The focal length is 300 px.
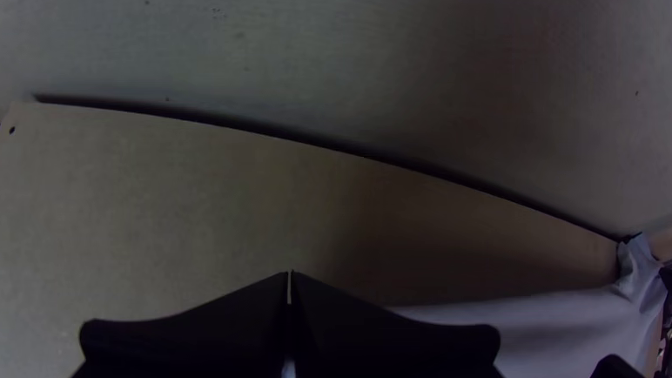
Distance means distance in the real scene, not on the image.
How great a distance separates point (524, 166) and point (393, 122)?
120 millimetres

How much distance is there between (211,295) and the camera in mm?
151

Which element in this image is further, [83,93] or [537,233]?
[537,233]

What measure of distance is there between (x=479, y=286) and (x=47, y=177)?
1.082ft

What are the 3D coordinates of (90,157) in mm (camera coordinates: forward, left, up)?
(157, 168, 25)

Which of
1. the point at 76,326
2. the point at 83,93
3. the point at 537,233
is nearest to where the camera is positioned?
the point at 76,326

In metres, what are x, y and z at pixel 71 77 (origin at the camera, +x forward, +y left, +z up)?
(0.152, 0.198, 0.092)

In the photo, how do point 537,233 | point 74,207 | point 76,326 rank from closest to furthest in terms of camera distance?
point 76,326 → point 74,207 → point 537,233

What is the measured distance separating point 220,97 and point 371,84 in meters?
0.10

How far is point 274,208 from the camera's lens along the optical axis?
18.1cm

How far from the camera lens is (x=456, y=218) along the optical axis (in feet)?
0.71

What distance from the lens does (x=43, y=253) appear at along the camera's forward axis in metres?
0.12

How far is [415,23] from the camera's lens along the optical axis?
4.72 inches

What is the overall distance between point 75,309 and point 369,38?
0.23 metres

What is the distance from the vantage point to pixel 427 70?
147 mm

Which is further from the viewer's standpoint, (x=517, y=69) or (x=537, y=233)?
(x=537, y=233)

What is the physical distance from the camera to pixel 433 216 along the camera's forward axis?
21.1 cm

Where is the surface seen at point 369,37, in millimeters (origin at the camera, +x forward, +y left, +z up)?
(131, -18, 73)

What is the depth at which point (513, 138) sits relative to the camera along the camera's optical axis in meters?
0.18

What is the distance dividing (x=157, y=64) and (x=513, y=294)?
0.31 metres

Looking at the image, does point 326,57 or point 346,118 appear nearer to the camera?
point 326,57

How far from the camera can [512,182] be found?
23.4 centimetres

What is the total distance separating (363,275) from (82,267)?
17.8 cm
